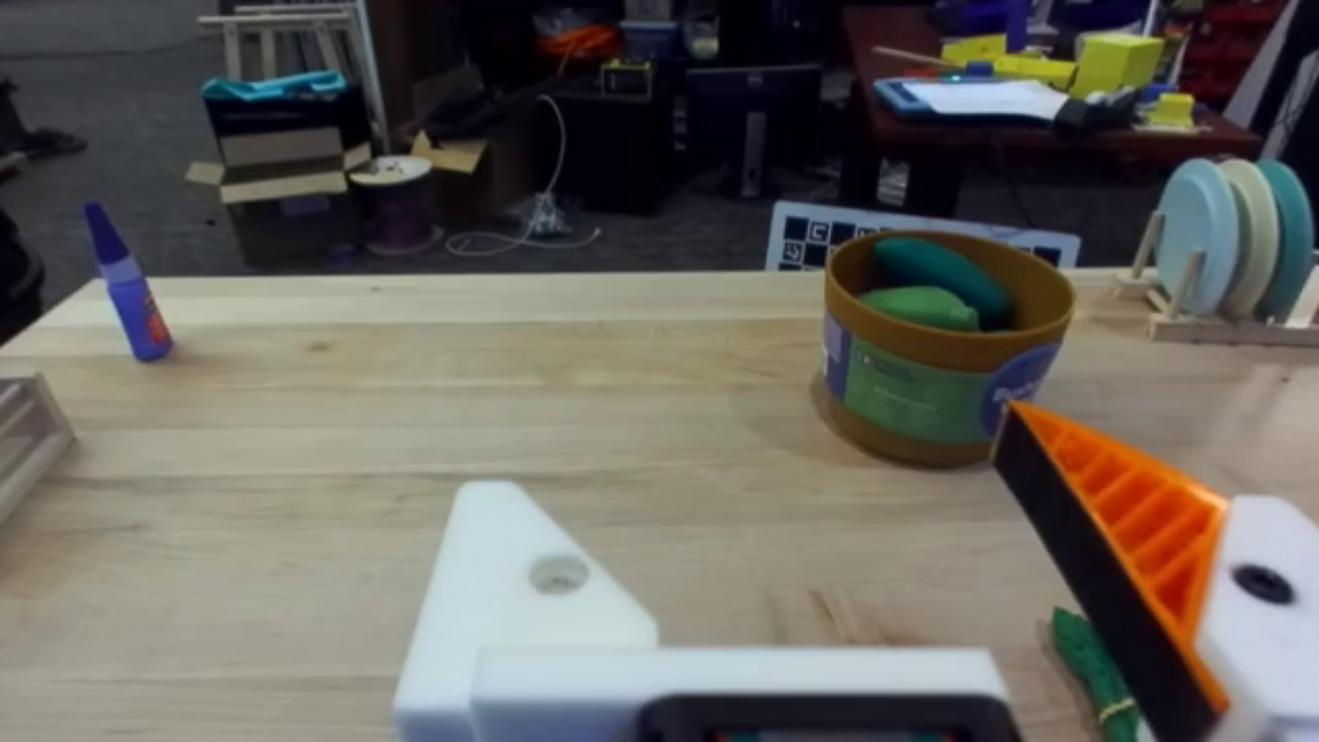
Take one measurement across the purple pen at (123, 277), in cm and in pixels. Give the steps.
Actual size ~ 11.7 cm
Opposite edges: (92, 203), (157, 358)
Apparent size = sqrt((157 - 92)**2 + (358 - 203)**2) = 168 px
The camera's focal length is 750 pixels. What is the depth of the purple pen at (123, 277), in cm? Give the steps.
Distance from the camera = focal length * actual size / apparent size = 750 * 11.7 / 168 = 52.2 cm
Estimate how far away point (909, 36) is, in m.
2.286
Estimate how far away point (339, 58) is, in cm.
355.1
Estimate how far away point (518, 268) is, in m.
2.929
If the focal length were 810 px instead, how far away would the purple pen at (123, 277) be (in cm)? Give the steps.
Distance from the camera = focal length * actual size / apparent size = 810 * 11.7 / 168 = 56.4 cm
